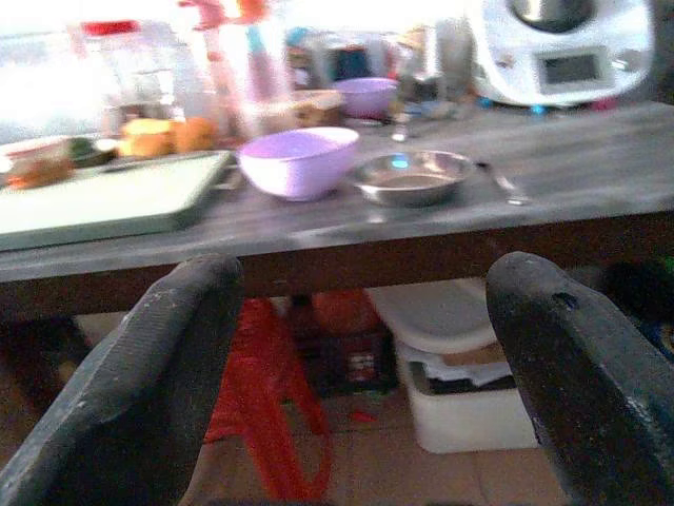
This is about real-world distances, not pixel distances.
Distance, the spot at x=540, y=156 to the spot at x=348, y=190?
about 25.3cm

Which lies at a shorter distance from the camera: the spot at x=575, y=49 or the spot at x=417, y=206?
the spot at x=417, y=206

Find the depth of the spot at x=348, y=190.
about 51.4cm

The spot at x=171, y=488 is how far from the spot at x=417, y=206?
about 40.4cm

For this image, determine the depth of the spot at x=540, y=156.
about 54.8cm

